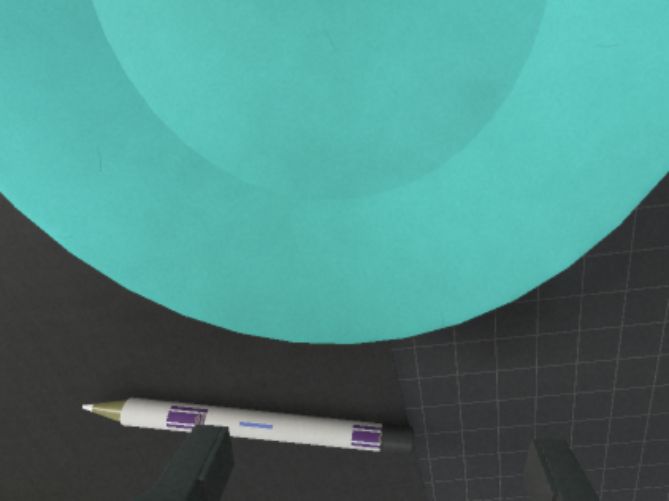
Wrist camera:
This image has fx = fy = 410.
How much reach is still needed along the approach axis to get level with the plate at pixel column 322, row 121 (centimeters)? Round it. 4 centimeters
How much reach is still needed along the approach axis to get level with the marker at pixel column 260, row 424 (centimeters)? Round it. 4 centimeters
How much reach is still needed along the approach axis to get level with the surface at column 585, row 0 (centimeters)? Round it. 3 centimeters
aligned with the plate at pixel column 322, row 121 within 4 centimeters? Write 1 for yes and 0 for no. 0
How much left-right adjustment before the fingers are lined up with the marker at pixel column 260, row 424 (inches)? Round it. left by 2 inches
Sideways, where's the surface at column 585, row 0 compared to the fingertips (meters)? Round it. right by 0.06 meters
